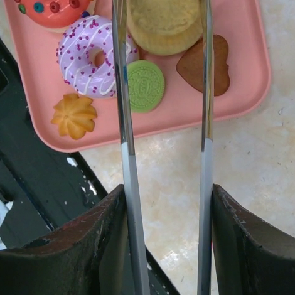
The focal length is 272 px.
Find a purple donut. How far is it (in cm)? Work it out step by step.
Pixel: (91, 56)
Endpoints: (82, 18), (87, 96)
Apparent size = √((87 − 82)² + (96 − 18)²) = 78 px
Physical size ≈ 6.2 cm
Depth = focal length × physical size ÷ apparent size = 272 × 6.2 ÷ 78 = 21.6 cm
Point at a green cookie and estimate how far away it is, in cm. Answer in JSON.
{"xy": [145, 86], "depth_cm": 22.9}
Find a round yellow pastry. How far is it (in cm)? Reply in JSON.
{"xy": [163, 25], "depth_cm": 20.9}
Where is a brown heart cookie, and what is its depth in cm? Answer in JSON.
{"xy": [221, 67], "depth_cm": 23.1}
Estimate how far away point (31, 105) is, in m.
0.250
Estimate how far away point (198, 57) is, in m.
0.232
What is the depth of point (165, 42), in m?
0.214
